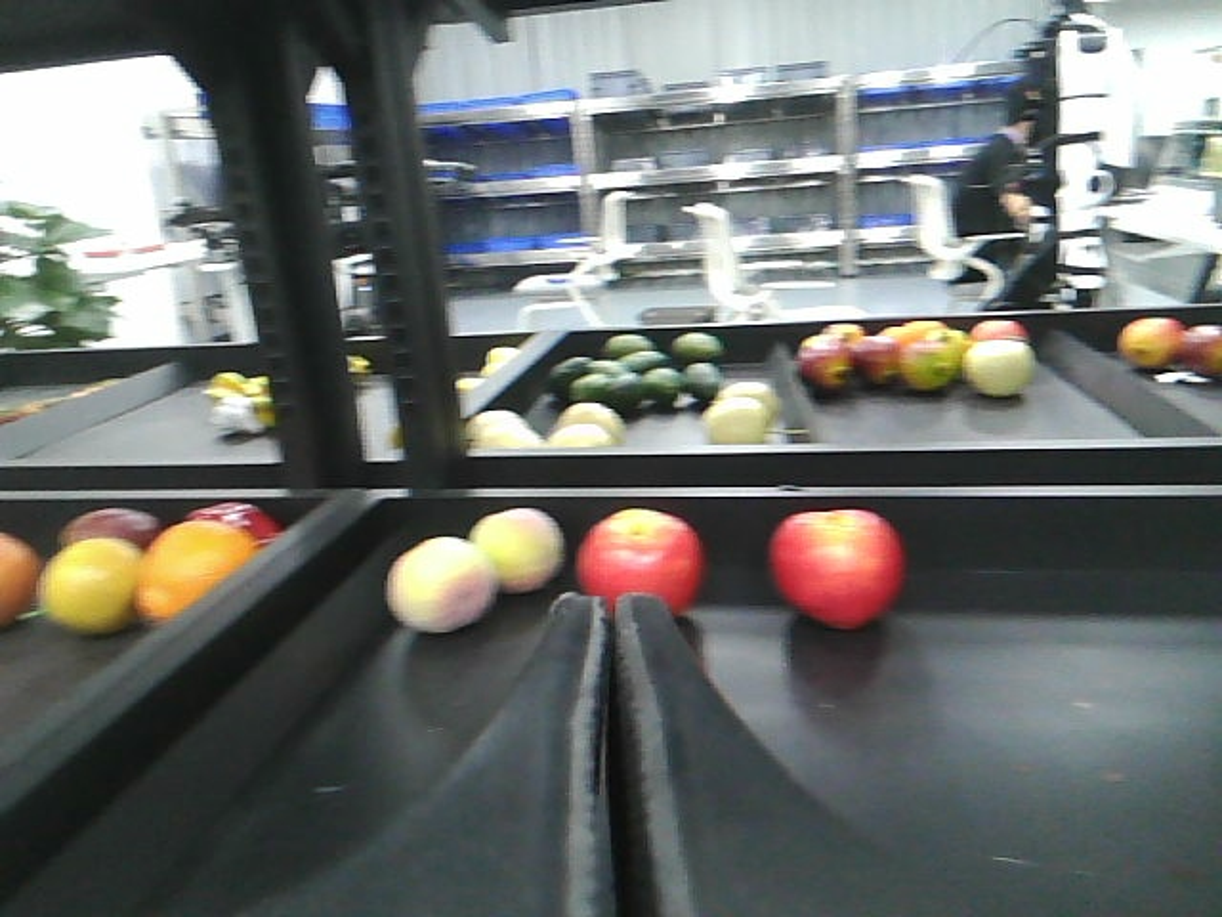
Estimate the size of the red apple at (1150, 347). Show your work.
Physical span: about 7.5 cm
Edge pixels: (1150, 318), (1150, 369)
Span in pixels = 369 - 318 = 51 px
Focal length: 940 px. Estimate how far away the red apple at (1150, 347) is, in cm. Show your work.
Depth = focal length * physical span / span in pixels = 940 * 7.5 / 51 = 138.2 cm
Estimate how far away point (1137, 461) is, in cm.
88.0
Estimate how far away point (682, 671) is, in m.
0.10
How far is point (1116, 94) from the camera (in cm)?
208.9
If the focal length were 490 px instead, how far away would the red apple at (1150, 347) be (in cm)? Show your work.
Depth = focal length * physical span / span in pixels = 490 * 7.5 / 51 = 72.1 cm
